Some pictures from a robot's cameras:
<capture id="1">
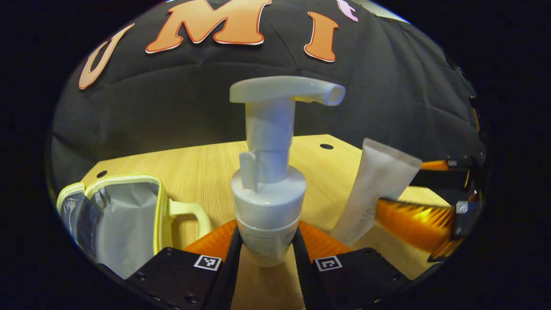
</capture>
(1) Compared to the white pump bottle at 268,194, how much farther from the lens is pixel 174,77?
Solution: About 10.0 inches.
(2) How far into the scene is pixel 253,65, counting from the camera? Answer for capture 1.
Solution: The depth is 16.4 inches.
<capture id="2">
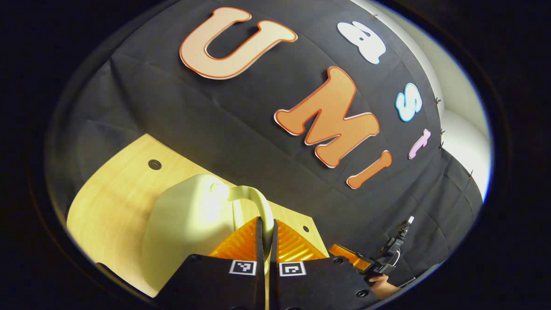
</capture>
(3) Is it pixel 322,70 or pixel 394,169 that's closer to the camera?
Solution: I'd say pixel 322,70.
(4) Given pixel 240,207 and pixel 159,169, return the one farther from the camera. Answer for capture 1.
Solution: I'd go with pixel 159,169.
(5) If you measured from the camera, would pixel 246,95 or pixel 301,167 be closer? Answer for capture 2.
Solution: Closer: pixel 246,95
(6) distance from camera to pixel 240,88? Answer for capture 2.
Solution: Pixel 240,88 sits about 17.1 inches away.
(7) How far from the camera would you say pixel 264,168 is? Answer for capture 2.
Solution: Pixel 264,168 sits about 25.8 inches away.
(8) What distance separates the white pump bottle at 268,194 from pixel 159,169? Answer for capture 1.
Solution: It's about 18.0 inches.
